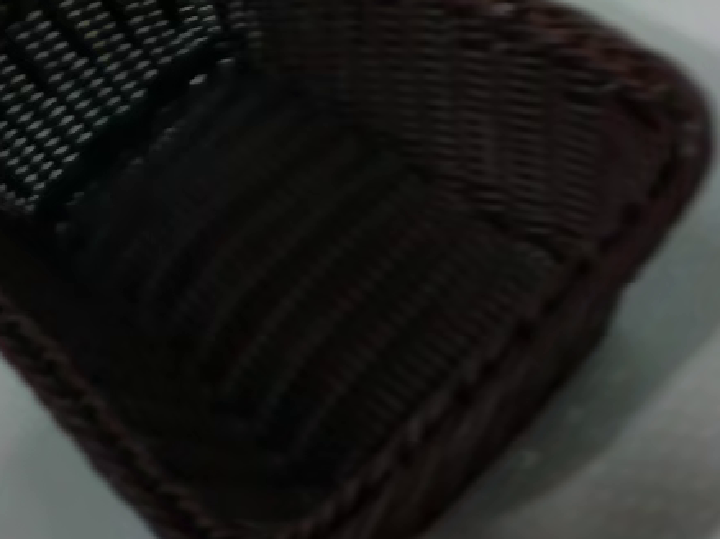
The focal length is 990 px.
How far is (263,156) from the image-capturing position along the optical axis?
47.0 centimetres

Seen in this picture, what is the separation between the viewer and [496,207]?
16.63 inches

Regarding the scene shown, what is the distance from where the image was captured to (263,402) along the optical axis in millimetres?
406

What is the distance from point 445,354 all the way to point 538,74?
115 mm

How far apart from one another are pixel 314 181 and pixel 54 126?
0.126 metres

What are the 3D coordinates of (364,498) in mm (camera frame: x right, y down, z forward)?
(1, 65, 280)

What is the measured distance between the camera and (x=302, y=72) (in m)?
0.471

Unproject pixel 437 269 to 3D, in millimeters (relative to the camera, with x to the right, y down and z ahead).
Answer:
(33, 0, 421)

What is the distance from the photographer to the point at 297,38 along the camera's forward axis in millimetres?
459

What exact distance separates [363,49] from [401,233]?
0.262ft

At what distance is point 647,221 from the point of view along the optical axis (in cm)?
30.7

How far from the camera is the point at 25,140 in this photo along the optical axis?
46.7 centimetres

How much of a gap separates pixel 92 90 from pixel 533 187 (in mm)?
213

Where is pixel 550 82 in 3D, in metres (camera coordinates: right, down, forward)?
(0.068, -0.067, 0.364)

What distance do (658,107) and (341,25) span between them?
0.155 metres

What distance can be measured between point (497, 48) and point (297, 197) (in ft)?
0.403

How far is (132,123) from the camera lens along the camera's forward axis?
0.482 m

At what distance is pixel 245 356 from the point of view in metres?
0.418
